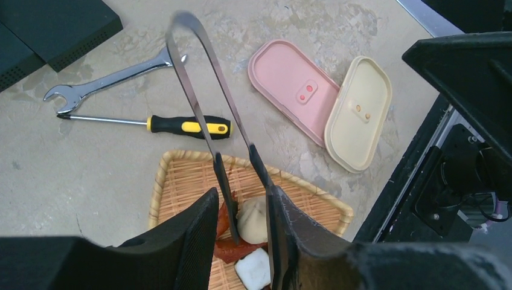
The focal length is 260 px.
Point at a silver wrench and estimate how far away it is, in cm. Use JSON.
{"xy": [73, 93], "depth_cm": 30.3}
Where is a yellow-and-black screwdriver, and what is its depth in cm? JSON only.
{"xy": [176, 125], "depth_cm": 31.1}
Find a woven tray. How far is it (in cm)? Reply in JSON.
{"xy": [185, 178], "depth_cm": 29.7}
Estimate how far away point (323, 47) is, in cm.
42.9
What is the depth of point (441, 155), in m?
0.43
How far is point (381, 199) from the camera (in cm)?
39.2
